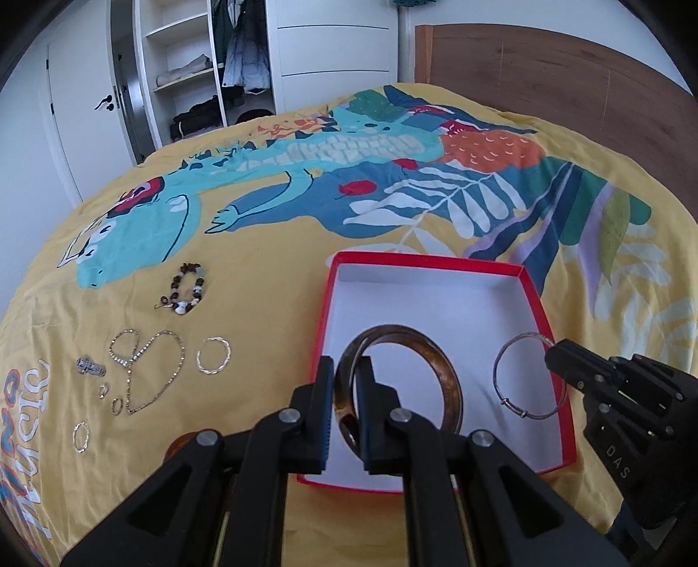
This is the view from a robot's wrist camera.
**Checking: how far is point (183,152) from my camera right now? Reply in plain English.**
It's about 715 mm away.

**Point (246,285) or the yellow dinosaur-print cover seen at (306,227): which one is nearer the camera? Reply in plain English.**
It's point (246,285).

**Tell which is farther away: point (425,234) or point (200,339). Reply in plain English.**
My answer is point (425,234).

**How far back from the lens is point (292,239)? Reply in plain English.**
Looks like 332 mm.

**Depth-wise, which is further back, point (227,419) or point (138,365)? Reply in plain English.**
Probably point (138,365).

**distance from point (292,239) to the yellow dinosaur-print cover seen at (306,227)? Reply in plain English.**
About 28 mm.

